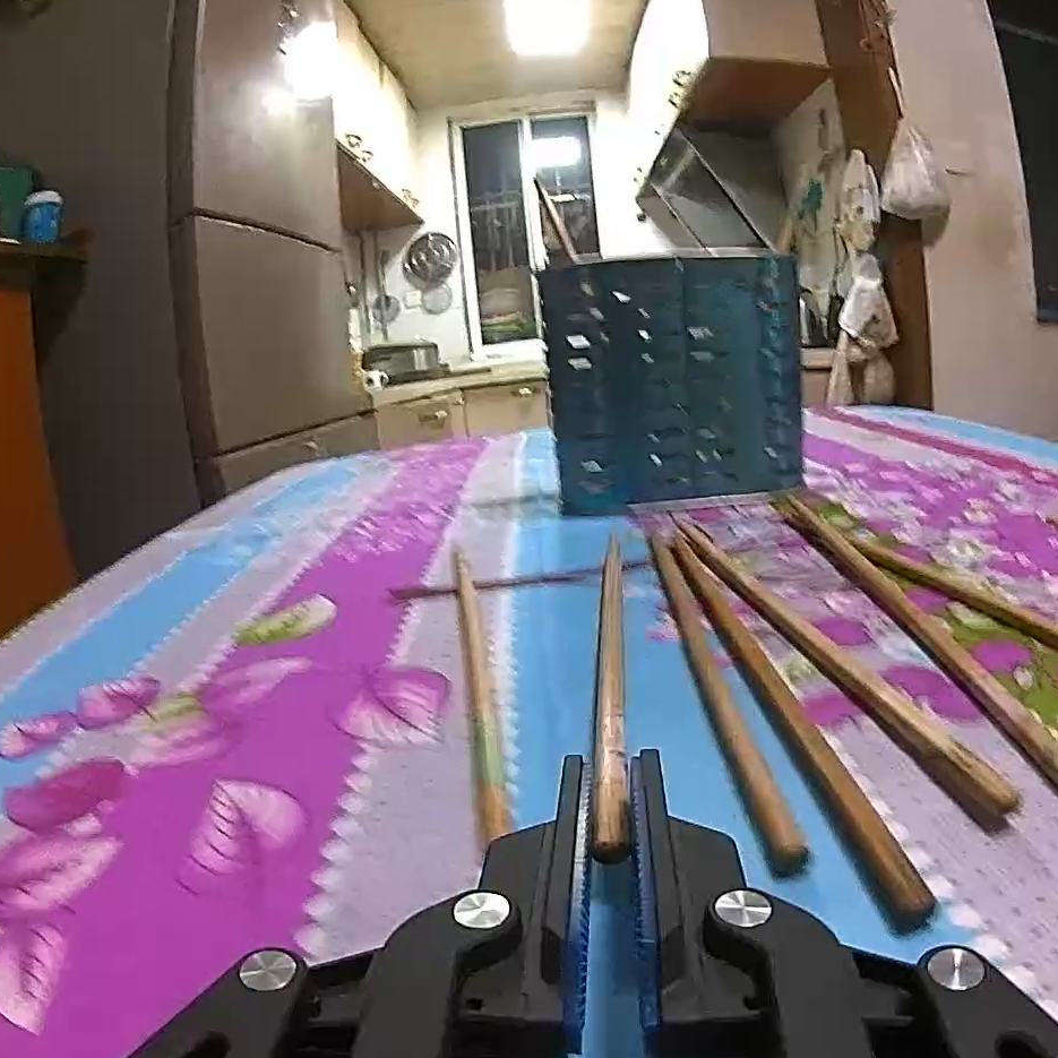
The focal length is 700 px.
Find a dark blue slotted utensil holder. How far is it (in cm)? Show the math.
Position in the image: (672, 383)
Endpoints: (549, 391), (803, 368)
Span in pixels = sqrt((803 - 549)**2 + (391 - 368)**2) = 255 px
Real span ~ 14.3 cm
Depth = focal length * real span / span in pixels = 700 * 14.3 / 255 = 39.3 cm
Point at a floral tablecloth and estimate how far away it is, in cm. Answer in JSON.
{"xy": [180, 725], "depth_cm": 19.0}
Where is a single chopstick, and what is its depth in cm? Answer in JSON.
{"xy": [480, 691], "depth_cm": 19.7}
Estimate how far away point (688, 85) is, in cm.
171.2
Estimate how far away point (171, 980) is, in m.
0.096
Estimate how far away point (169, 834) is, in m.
0.138
